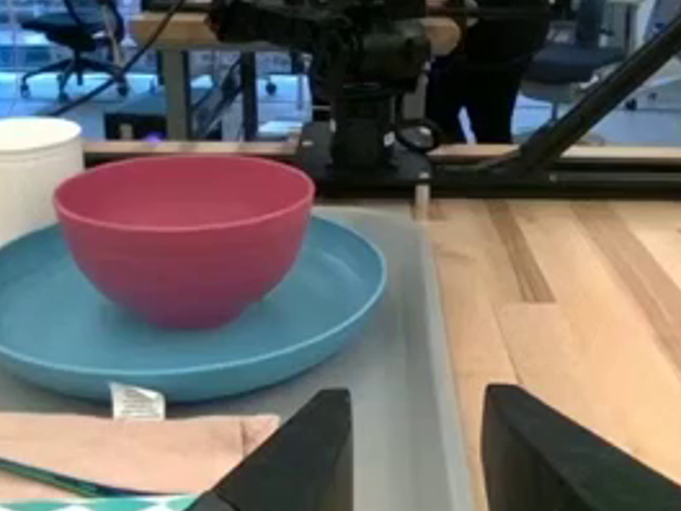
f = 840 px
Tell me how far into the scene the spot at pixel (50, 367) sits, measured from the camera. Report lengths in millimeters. 403 mm
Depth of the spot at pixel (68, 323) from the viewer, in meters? 0.500 m
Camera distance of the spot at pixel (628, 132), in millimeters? 3472 mm
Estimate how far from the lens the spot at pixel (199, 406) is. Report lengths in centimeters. 42.6 cm
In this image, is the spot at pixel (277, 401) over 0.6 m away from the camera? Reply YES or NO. NO
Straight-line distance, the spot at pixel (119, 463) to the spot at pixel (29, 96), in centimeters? 384.1 cm
